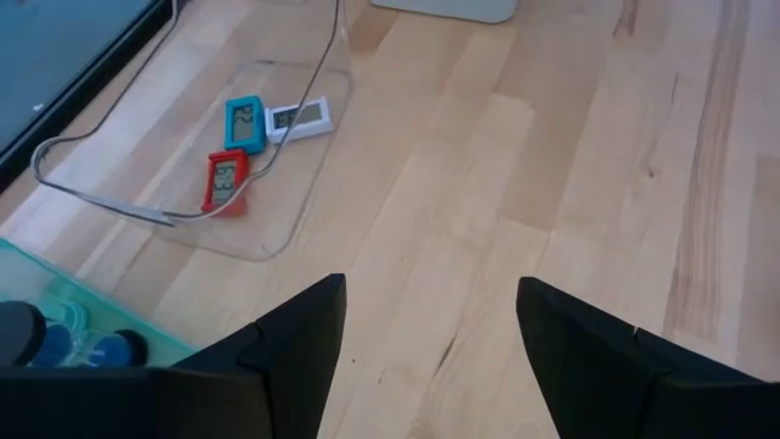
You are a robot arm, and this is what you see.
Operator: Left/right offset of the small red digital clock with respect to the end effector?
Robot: Left 0.169 meters
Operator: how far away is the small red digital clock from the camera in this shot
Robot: 0.375 meters
